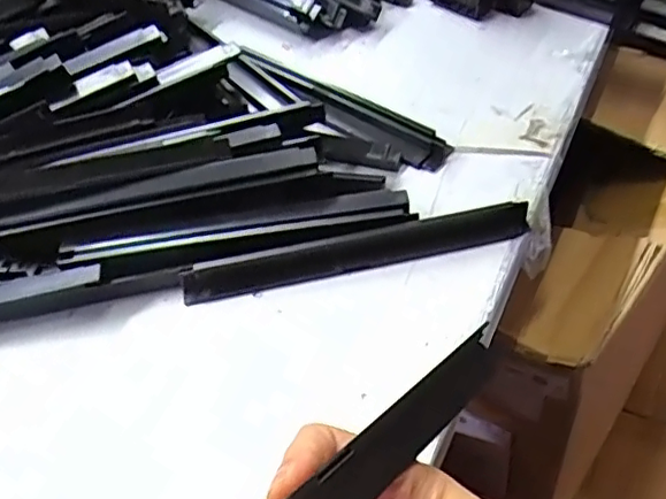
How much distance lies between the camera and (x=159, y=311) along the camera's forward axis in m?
0.41

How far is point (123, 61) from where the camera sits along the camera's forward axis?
19.24 inches

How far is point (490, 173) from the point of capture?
1.533 ft

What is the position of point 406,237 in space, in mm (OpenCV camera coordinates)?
(44, -7, 405)

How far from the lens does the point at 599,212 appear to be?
1.854 feet

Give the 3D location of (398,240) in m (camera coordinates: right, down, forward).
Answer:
(0.040, -0.005, 0.406)

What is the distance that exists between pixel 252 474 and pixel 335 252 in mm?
134

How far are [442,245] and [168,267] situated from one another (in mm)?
167

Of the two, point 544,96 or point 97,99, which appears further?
point 544,96

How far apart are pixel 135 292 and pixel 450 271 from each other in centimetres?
19.2

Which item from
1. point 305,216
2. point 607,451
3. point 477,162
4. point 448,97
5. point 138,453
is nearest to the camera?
point 138,453

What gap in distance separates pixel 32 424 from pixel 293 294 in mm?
164

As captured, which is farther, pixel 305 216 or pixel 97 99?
pixel 97 99

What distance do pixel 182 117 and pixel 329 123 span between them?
0.11m

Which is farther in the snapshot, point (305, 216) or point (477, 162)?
point (477, 162)

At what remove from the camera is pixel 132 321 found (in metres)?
0.41

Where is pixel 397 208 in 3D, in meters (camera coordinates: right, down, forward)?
(0.040, -0.025, 0.416)

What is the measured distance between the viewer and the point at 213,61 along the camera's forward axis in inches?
19.48

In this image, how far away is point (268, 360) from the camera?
0.39 m

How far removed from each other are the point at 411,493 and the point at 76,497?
21.9 cm

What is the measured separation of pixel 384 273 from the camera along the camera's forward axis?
41.0 cm

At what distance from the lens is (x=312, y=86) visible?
1.689 feet

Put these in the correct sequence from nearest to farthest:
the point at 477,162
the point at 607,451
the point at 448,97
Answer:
the point at 477,162, the point at 448,97, the point at 607,451
